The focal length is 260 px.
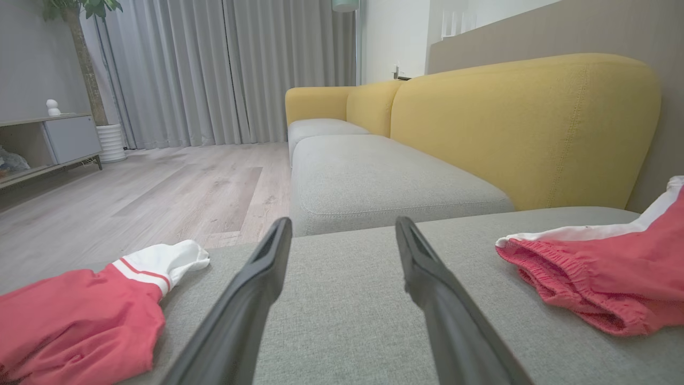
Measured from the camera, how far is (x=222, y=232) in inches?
47.41

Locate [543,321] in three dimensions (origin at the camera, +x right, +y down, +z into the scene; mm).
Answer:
(176, 103, 223)

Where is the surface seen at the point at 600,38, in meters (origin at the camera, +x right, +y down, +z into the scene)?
(0.785, -0.509, 0.742)

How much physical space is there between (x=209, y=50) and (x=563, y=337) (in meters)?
3.88

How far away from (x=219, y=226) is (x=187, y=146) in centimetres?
270.0

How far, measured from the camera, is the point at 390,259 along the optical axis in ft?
1.05

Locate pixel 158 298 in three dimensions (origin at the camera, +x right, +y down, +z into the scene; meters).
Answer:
(-0.173, 0.088, 0.239)

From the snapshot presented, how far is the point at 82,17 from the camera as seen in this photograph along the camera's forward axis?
2381mm

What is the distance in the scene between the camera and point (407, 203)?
603 millimetres

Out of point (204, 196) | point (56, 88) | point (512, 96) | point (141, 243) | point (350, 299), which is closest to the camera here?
point (350, 299)

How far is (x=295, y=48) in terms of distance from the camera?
3227 mm

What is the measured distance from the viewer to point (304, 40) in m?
3.21

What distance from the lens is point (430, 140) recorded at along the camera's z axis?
1165 millimetres

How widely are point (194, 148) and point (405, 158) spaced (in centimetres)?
313.9

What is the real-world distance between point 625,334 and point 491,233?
201mm

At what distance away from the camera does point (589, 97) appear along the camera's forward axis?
55.9 centimetres

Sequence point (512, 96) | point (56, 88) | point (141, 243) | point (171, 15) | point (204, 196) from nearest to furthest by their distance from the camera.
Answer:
1. point (512, 96)
2. point (141, 243)
3. point (204, 196)
4. point (56, 88)
5. point (171, 15)

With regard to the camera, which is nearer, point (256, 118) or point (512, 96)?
point (512, 96)

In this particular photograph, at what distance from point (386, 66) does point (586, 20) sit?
5.936ft

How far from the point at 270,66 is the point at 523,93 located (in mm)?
3249

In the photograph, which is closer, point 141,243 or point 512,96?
point 512,96

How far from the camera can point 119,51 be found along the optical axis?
2.86 metres

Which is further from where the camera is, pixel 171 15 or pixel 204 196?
pixel 171 15
